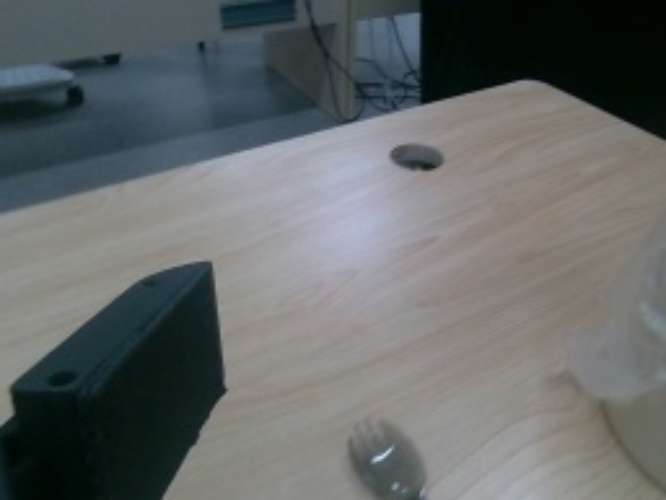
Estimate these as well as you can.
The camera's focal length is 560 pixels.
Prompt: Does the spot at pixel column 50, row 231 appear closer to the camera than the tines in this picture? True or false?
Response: False.

